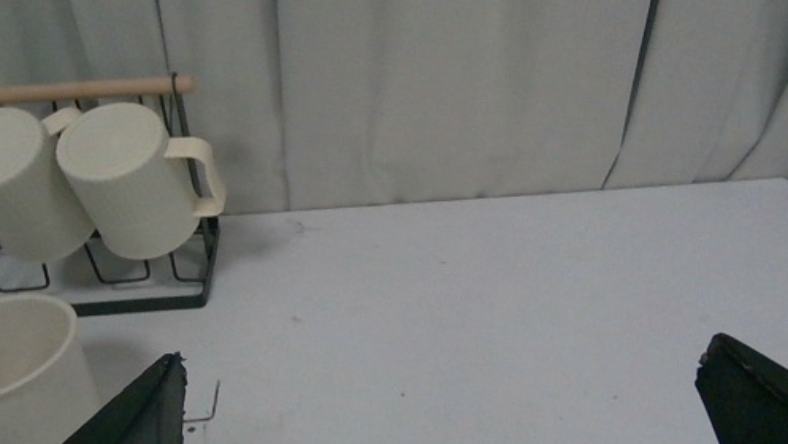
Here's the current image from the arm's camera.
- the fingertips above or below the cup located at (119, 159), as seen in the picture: Below.
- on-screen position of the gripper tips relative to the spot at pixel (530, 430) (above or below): Above.
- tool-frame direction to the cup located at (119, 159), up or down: Down.
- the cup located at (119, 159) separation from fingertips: 14.8 inches.
